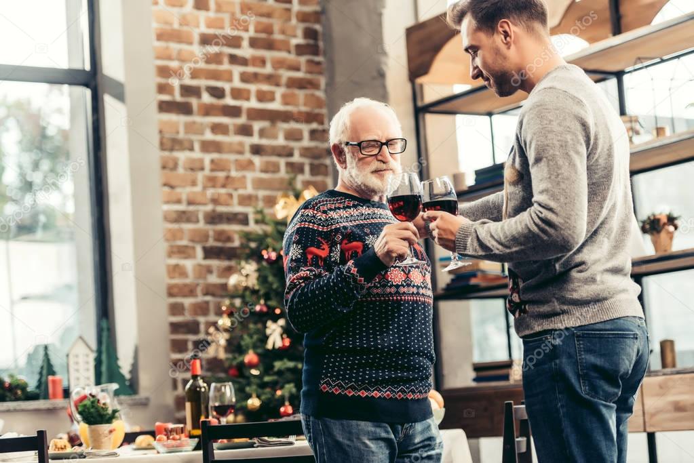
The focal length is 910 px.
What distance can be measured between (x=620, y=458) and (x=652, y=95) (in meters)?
2.69

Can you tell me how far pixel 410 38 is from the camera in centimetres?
468

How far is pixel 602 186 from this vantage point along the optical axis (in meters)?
1.61

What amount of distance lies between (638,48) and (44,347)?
10.5 ft

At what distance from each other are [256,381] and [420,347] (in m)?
2.45

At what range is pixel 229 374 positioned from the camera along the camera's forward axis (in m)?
4.48

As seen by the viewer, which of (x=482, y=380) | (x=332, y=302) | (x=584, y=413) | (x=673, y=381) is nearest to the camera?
(x=584, y=413)

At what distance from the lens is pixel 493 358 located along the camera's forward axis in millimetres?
4871

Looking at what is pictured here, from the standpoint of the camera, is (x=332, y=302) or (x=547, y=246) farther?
(x=332, y=302)

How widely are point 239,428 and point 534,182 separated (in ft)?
3.24

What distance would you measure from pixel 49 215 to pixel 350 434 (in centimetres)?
349

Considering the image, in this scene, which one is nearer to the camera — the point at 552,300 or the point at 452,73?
the point at 552,300

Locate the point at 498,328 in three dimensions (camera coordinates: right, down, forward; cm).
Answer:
(82, 52, 488)

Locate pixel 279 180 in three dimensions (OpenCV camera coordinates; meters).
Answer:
(-0.39, -0.29, 5.23)

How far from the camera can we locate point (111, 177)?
16.2ft

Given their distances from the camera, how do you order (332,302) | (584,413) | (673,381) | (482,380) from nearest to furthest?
(584,413) < (332,302) < (673,381) < (482,380)

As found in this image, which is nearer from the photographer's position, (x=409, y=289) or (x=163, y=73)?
(x=409, y=289)

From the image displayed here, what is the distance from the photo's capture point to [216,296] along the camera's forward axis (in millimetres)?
5000

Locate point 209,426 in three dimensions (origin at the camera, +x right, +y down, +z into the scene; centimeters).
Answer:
(-32, 46, 213)

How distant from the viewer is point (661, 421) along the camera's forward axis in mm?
3428

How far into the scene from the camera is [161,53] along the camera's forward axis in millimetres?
4996

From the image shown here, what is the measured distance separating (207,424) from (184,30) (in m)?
3.39

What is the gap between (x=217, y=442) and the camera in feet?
8.36
